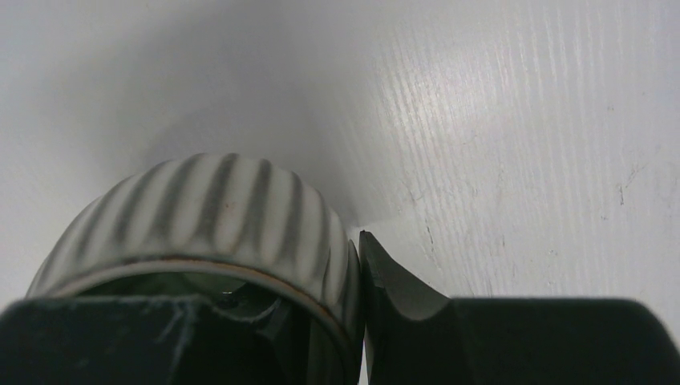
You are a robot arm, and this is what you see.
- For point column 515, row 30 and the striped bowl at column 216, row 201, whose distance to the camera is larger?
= point column 515, row 30
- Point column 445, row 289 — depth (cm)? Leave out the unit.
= 17.5
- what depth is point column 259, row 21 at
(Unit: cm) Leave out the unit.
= 12.9
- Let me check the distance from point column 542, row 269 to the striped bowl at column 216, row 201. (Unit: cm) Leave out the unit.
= 15.9
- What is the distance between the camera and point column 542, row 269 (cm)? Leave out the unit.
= 17.1
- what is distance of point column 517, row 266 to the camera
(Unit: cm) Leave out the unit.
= 17.0
